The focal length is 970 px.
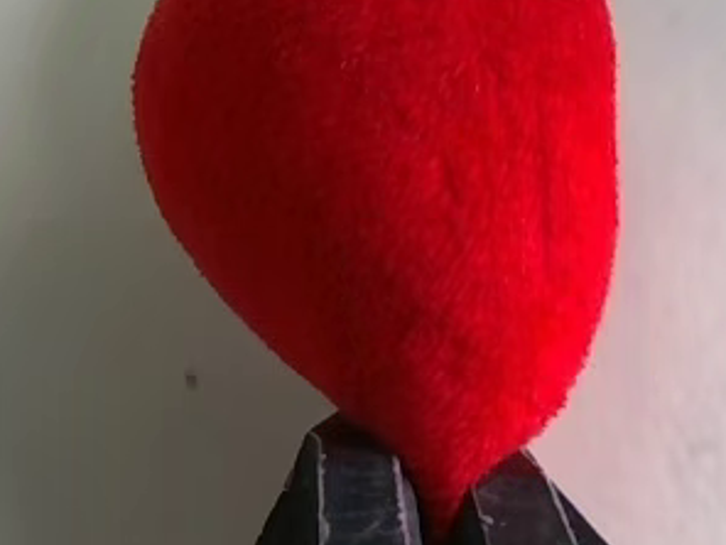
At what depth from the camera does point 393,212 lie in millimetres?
77

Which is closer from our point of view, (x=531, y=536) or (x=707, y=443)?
(x=531, y=536)

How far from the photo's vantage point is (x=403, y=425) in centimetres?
7.7

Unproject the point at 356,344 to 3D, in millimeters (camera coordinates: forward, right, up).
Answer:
(78, -1, -6)

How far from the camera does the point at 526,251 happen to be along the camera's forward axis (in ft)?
0.262

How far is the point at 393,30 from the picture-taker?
81 mm

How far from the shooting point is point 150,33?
0.094 meters

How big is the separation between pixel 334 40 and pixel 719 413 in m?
0.065

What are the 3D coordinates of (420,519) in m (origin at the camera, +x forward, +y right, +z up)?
(0.078, 0.005, -0.020)

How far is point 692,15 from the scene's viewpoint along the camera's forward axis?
0.128 m

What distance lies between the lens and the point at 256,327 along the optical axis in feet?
0.286

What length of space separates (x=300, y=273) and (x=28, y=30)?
0.078 metres

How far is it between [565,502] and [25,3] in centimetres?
10.5

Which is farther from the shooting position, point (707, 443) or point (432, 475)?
point (707, 443)

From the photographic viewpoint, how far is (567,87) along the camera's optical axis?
8.6cm

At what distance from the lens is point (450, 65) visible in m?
0.081

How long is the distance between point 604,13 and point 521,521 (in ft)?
0.155

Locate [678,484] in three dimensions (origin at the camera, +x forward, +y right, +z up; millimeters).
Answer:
(111, 36, -24)

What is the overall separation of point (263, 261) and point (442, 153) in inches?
0.69

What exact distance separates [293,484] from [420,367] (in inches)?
0.57
